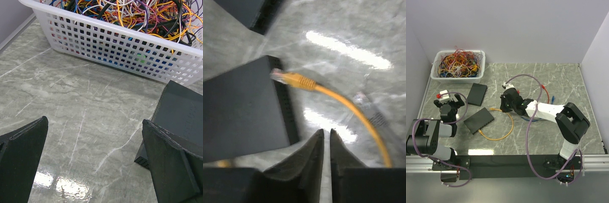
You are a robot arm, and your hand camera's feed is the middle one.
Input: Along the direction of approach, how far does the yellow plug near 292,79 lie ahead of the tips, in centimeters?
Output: Looks like 6.7 centimeters.
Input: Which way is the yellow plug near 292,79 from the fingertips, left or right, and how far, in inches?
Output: From here, 1.4 inches left.
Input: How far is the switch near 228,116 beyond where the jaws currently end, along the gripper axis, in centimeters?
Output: Approximately 5.9 centimeters.
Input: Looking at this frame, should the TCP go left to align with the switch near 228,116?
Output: yes
